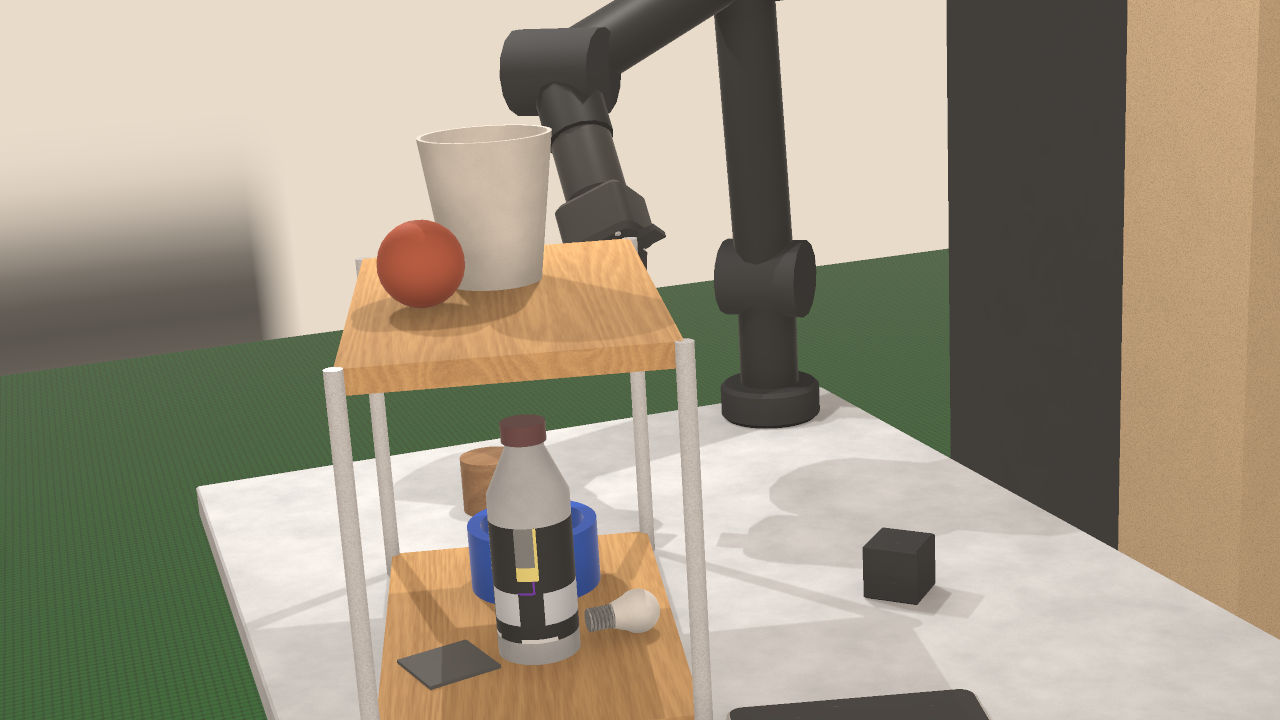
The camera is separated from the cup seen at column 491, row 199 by one hundred twelve centimetres.
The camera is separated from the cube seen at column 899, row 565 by one hundred twenty-two centimetres.
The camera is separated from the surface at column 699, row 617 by one hundred two centimetres.
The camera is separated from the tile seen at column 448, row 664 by one hundred thirteen centimetres.
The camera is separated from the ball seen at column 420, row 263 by one hundred seven centimetres.
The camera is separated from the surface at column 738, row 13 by one hundred fifty-three centimetres.
